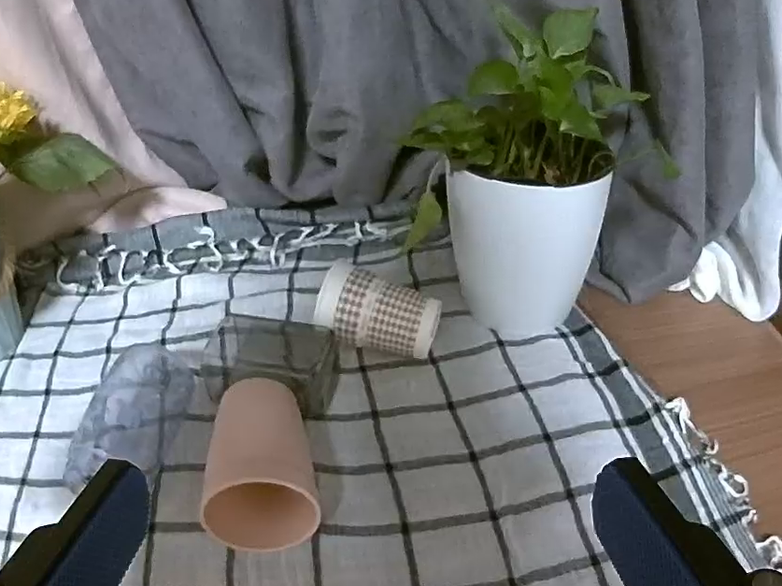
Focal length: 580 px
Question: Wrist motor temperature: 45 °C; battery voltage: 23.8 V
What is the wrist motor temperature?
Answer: The wrist motor temperature is 45 °C.

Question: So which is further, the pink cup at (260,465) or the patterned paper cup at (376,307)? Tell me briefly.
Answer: The patterned paper cup is the more distant one.

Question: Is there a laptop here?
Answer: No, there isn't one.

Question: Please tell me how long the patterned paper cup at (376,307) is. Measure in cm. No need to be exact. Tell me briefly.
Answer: It comes to about 10 cm.

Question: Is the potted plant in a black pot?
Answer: No, the pot is white.

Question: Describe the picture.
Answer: Cups and clear containers lie on a checked cloth near a leafy potted plant, with grey fabric behind and dark gripper fingers at the bottom edge.

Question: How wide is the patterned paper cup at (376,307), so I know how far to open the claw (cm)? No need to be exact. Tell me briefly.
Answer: Probably around 6 cm.

